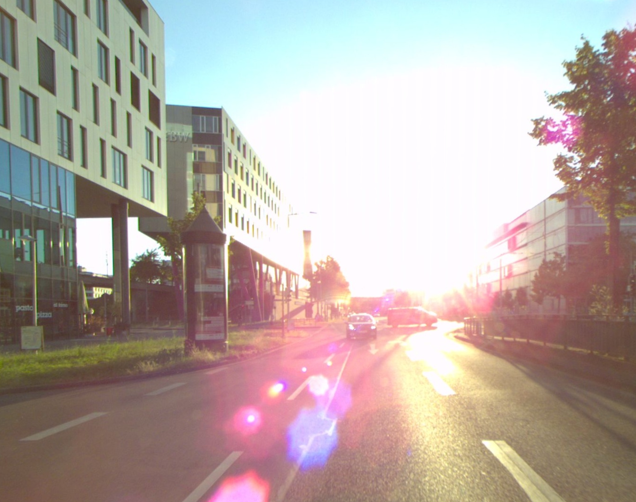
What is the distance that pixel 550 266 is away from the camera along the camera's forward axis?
7095 centimetres

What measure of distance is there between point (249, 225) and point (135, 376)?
193ft

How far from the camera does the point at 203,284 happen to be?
1539 cm

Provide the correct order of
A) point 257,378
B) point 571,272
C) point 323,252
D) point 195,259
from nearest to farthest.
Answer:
point 257,378 → point 195,259 → point 571,272 → point 323,252

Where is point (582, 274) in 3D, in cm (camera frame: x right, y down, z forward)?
(4135, 345, 6276)

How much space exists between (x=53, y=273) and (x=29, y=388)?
19925mm

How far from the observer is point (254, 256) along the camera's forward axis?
7047cm

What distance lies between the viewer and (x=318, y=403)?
25.9ft

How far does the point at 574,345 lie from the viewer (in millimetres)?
10105

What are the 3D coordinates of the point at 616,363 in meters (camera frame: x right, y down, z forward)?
(6.59, 2.43, 8.47)

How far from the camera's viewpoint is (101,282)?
222 feet

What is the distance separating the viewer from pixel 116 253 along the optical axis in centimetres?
3759

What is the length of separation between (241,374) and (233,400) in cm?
384

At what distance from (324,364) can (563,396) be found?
8.10m

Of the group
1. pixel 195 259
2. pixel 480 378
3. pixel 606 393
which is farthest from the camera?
pixel 195 259

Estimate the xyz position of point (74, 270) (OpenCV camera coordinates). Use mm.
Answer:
(-15234, 1488, 29320)

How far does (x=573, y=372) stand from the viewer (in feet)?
29.6

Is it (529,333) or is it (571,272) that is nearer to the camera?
(529,333)

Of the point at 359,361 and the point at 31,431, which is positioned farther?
the point at 359,361

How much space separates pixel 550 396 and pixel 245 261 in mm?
69724

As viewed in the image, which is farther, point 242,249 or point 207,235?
point 242,249

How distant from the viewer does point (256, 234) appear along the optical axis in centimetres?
7210

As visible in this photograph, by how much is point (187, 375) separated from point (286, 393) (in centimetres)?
418
